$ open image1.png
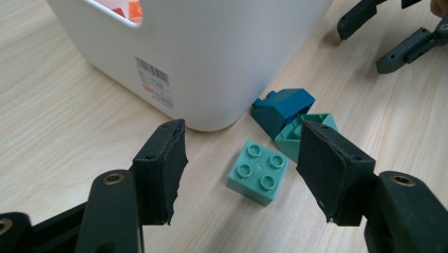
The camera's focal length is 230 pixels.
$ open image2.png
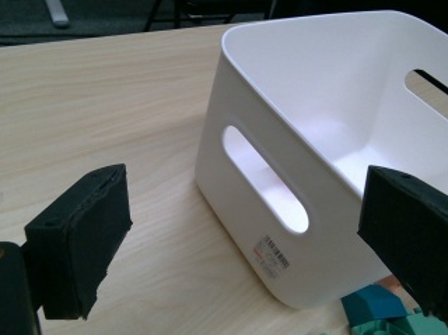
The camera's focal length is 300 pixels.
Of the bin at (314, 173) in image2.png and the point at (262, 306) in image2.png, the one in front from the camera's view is the bin at (314, 173) in image2.png.
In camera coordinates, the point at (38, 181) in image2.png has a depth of 0.261 m.
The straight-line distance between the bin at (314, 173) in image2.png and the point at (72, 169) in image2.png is 0.223 m.
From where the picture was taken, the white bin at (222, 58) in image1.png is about 0.108 m away.
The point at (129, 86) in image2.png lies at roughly 0.364 m from the camera.
